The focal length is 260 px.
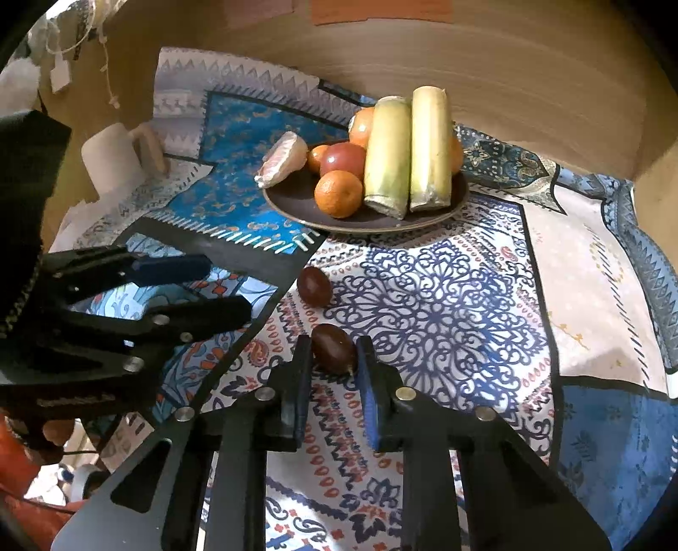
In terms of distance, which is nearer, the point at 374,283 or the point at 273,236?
the point at 374,283

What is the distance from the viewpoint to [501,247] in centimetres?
17.5

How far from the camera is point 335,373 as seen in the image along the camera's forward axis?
11.5 centimetres

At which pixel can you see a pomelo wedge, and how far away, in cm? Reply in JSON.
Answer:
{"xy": [282, 159], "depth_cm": 21.6}

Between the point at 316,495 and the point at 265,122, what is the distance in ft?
1.213

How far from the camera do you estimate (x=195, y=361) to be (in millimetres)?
123

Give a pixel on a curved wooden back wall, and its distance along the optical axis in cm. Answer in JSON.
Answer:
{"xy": [466, 76], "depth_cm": 23.1}

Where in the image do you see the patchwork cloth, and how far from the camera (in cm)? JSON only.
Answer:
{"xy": [466, 305], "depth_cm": 14.0}

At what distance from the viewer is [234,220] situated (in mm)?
228

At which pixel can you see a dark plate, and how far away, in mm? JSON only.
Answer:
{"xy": [296, 207], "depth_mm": 210}

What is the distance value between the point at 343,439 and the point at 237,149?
14.51 inches

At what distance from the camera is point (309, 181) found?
24.6 centimetres

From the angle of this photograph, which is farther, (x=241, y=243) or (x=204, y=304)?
(x=241, y=243)

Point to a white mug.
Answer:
(112, 159)

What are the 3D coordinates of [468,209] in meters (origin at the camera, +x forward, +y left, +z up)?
(0.212, -0.125, 0.066)

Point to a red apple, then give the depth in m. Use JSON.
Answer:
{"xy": [344, 159], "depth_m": 0.203}

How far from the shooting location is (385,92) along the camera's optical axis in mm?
304

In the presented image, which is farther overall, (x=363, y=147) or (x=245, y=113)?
(x=245, y=113)

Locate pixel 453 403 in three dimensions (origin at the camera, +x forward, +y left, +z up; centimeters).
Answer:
(10.3, -5.7, -5.7)

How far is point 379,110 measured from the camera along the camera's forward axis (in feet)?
0.623

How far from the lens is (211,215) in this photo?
237 mm

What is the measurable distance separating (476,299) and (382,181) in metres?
0.107

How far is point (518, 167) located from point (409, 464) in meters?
0.368
